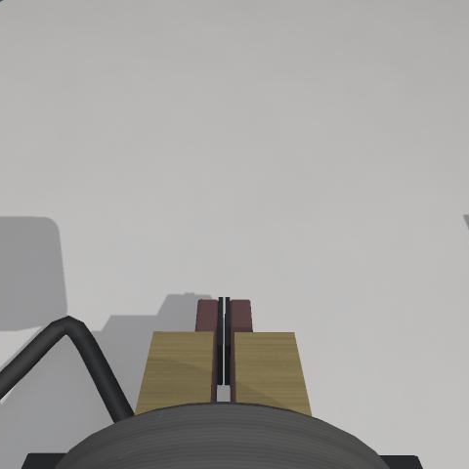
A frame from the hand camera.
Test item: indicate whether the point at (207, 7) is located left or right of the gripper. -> left
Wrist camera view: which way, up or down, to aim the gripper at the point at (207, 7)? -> up
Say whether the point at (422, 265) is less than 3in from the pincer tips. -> no
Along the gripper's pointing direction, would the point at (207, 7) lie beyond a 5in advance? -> yes
